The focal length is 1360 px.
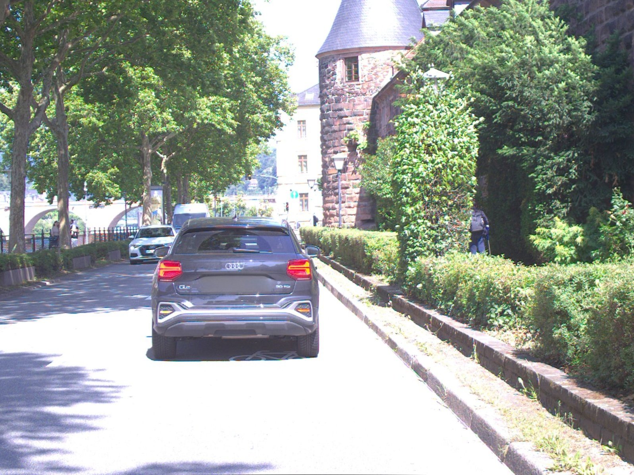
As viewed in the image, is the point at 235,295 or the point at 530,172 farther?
the point at 530,172

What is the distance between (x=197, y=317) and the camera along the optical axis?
532 inches

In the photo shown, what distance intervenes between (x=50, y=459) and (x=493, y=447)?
111 inches

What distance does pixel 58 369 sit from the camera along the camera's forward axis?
13400 millimetres

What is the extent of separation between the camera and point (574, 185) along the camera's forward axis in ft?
96.3

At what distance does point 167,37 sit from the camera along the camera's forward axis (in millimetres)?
62319

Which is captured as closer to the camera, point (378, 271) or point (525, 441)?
point (525, 441)

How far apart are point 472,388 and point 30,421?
3.44 metres

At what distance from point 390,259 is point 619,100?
6.16 metres

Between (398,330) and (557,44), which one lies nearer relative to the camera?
(398,330)

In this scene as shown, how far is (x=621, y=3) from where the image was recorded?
31.6m

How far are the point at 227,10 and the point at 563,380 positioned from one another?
4297 centimetres

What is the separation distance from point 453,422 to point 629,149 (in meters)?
20.5

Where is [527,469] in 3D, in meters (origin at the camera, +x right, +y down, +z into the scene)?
(1.22, 1.33, 7.88)

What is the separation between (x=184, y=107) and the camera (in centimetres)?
7845

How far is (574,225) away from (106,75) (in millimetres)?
40257

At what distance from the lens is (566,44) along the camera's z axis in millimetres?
30250

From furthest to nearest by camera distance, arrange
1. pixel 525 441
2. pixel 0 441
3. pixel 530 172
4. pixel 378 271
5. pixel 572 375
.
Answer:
pixel 530 172 → pixel 378 271 → pixel 572 375 → pixel 0 441 → pixel 525 441

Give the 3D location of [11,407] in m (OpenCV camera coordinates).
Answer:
(-2.43, 1.34, 10.74)

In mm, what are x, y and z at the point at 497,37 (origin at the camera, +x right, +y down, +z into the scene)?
(4389, -4833, 33106)

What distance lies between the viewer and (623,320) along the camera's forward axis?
8626mm

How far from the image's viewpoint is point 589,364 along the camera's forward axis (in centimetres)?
1007

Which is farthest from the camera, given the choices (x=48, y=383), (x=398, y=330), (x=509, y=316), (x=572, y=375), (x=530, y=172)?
(x=530, y=172)
